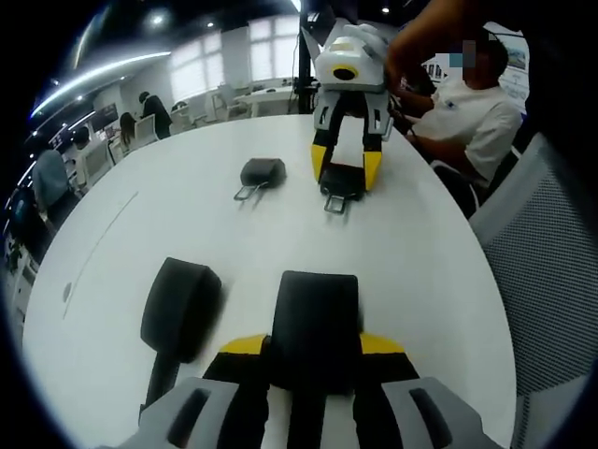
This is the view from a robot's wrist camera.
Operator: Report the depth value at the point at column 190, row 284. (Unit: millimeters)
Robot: 124 millimeters or so.
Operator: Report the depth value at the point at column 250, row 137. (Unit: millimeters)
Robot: 419 millimeters or so.
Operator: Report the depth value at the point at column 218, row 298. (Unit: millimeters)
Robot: 147 millimeters or so.
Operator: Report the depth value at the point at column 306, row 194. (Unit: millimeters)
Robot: 240 millimeters or so.
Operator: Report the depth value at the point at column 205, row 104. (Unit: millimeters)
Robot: 3258 millimeters or so.
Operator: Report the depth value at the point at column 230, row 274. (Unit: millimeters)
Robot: 163 millimeters or so.
